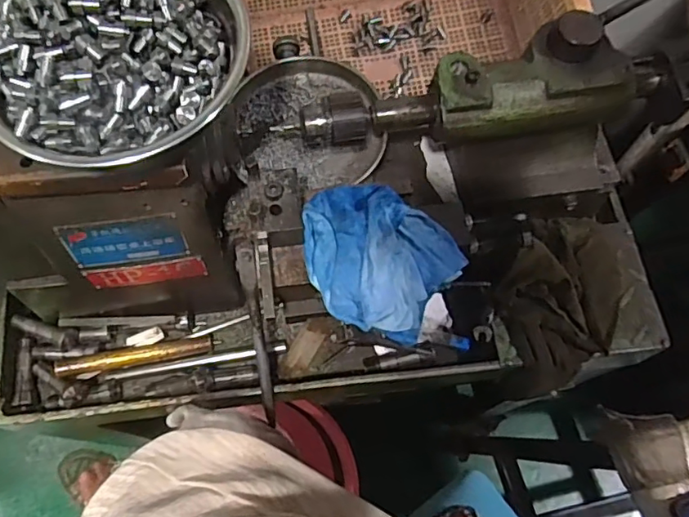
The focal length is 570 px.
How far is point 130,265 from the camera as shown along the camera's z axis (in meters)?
0.500

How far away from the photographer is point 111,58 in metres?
0.326

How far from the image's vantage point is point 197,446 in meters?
0.426

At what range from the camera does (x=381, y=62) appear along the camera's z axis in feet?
2.375

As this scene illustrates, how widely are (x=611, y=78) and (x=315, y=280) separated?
0.893 ft

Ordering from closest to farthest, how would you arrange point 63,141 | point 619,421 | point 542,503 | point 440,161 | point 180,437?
point 63,141, point 180,437, point 440,161, point 619,421, point 542,503

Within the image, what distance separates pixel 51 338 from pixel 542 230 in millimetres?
527

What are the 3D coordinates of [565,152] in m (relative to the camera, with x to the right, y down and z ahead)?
(0.193, -0.095, 0.528)

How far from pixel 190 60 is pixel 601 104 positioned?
1.044 feet

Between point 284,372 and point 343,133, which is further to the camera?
point 284,372

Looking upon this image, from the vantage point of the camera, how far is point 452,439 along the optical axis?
1245 millimetres

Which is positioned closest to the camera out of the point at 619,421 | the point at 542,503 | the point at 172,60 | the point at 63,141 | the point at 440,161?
the point at 63,141

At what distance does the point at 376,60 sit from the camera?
2.380 ft

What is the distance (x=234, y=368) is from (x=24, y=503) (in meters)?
0.918

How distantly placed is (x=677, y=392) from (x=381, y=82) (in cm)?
70.1

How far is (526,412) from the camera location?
4.086ft

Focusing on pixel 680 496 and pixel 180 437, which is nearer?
pixel 180 437

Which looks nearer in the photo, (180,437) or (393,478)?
(180,437)

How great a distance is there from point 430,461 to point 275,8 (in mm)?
961

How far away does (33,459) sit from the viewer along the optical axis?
1.193 m

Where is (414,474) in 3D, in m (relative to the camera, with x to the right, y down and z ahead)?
(0.146, 0.467, 1.243)

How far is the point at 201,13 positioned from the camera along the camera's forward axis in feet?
1.214

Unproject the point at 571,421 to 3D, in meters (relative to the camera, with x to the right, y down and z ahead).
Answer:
(0.465, 0.338, 1.227)
